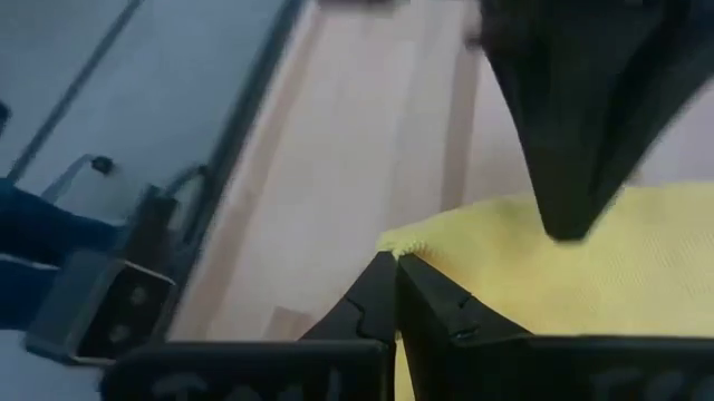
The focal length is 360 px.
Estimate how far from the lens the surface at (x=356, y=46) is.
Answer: 0.259 m.
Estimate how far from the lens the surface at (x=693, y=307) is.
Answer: 0.159 m.
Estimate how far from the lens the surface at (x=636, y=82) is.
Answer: 0.089 m.
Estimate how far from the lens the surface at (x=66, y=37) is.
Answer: 1.738 m.
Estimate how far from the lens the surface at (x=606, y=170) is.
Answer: 0.105 m.
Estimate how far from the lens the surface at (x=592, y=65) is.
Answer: 0.090 m.
